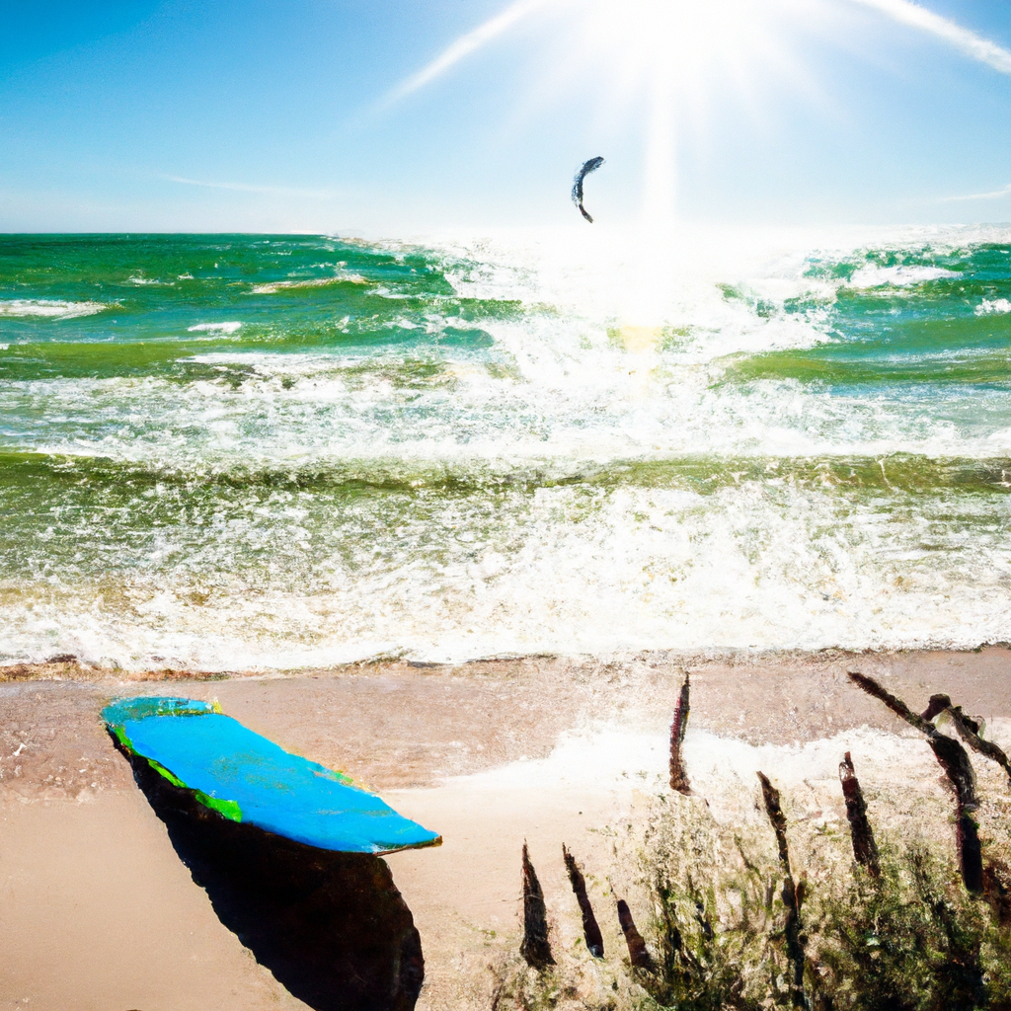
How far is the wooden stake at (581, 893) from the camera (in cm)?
225.6
